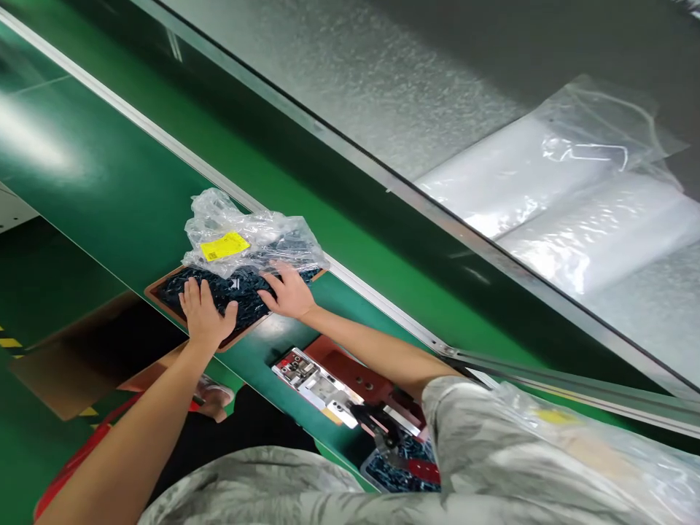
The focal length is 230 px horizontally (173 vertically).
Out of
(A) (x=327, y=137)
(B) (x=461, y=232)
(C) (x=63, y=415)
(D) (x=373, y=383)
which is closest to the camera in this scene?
(A) (x=327, y=137)

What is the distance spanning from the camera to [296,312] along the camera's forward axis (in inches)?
17.76

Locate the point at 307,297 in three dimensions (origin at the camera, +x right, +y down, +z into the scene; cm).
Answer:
(-8.7, 9.6, 47.0)

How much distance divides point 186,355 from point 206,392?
0.977 m

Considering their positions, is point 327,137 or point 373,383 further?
point 373,383

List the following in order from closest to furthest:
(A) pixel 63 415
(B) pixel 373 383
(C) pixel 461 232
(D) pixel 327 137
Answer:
(D) pixel 327 137 → (C) pixel 461 232 → (B) pixel 373 383 → (A) pixel 63 415

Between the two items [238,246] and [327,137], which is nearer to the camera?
[327,137]

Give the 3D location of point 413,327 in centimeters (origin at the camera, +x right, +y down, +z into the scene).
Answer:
(16.0, 23.6, 70.9)

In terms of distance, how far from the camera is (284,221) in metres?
0.449

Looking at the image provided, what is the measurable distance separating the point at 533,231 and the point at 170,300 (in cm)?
62.0

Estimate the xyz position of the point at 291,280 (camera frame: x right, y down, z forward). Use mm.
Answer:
(-113, 47, 434)

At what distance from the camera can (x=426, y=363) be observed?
386 mm

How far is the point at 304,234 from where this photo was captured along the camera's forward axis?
474 millimetres

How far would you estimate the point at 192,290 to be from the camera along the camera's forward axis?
1.269 feet

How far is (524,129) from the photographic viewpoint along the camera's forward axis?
0.336 meters

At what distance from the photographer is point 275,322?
544mm

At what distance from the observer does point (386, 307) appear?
68.0 centimetres

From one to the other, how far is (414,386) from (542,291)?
239 millimetres

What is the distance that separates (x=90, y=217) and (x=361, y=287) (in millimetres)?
767

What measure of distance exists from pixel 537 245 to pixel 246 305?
0.458 metres

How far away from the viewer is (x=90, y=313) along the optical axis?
62.5cm

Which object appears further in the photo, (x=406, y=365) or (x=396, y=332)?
(x=396, y=332)

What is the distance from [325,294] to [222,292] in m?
0.284
